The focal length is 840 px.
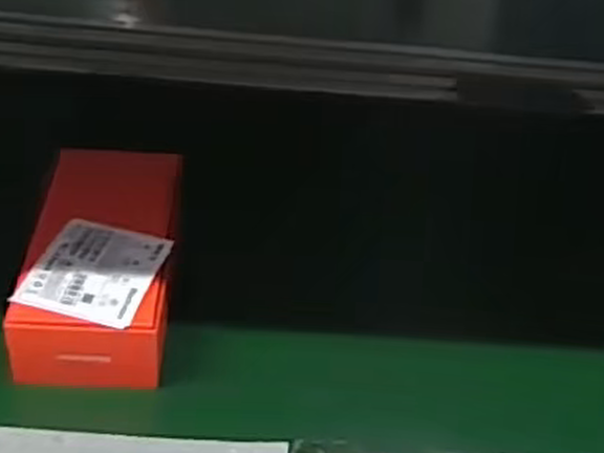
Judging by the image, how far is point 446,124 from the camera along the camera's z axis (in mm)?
904

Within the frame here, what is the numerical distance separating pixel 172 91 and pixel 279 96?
114mm

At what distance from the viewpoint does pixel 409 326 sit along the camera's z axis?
946 mm

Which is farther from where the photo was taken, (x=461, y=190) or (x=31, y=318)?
(x=461, y=190)

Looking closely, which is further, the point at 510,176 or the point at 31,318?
the point at 510,176

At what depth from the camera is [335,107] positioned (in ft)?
2.983

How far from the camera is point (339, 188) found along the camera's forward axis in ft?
3.062

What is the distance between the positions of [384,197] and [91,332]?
1.587 feet

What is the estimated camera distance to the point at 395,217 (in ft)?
3.074

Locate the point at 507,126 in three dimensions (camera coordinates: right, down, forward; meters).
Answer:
(0.219, -0.107, 0.887)

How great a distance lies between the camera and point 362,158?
3.039ft

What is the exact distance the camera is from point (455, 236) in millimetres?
927

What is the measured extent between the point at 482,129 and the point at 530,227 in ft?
0.389

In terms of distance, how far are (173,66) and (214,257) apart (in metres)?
0.209

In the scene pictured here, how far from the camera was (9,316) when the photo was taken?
511 millimetres

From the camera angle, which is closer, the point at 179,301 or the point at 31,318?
the point at 31,318

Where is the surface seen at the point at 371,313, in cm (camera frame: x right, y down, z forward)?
(7.9, 9.9, 95.0)

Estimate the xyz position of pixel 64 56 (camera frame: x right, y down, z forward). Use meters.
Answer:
(-0.238, -0.171, 0.844)

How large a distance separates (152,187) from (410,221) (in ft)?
1.305

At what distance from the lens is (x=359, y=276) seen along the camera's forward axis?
94.8 cm

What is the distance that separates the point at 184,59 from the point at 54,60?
13.5cm
